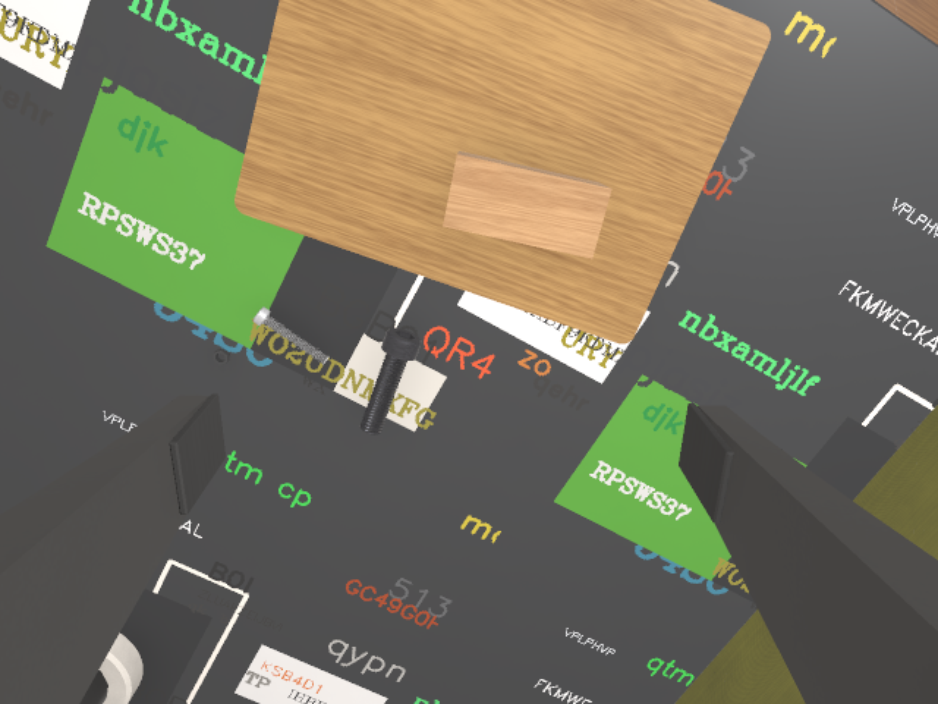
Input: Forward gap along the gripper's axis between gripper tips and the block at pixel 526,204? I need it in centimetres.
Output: Roughly 25.9 cm.
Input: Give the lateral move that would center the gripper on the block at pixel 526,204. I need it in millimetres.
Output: 39 mm to the right.
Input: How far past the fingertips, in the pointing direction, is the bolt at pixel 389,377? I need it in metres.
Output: 0.288 m forward.
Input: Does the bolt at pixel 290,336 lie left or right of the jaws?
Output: Left!
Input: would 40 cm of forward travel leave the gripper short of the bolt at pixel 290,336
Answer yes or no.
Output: no
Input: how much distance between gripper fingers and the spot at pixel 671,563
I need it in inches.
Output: My estimate: 17.2 in.
